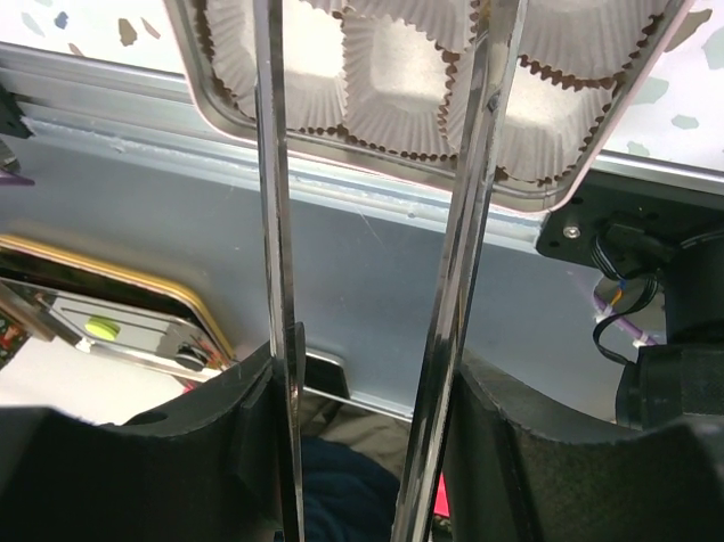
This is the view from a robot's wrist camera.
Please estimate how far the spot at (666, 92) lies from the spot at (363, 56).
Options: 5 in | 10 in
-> 5 in
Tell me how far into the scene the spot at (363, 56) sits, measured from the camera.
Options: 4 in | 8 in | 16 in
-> 8 in
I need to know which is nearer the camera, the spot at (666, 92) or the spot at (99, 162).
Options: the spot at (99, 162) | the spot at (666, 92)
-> the spot at (666, 92)
